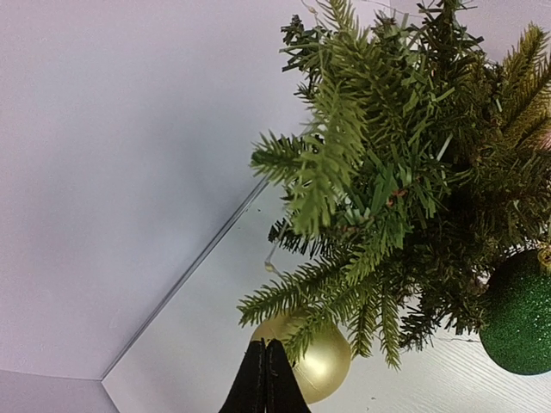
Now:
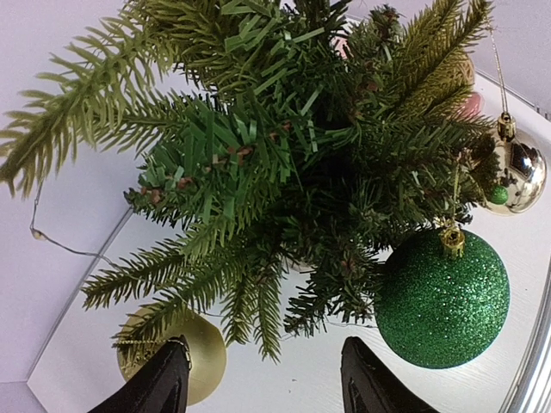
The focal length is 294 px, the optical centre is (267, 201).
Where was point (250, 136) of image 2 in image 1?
[407, 180]
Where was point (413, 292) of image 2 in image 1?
[516, 304]
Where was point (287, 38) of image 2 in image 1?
[433, 99]
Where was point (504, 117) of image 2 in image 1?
out of view
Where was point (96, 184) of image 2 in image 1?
[194, 210]
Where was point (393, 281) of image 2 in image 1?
[498, 297]
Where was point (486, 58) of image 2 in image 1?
out of view
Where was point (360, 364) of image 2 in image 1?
on the gripper
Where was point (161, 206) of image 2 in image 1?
[350, 237]
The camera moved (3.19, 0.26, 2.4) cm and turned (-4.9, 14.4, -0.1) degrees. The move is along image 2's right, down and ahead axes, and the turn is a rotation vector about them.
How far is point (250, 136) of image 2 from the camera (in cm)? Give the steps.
Same point in image 1: (407, 180)
Lens distortion: too large to triangulate
Depth by eye ~ 9.0 cm
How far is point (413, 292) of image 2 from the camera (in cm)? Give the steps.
Same point in image 1: (516, 304)
Lens distortion: too large to triangulate
Depth by eye ~ 11.5 cm
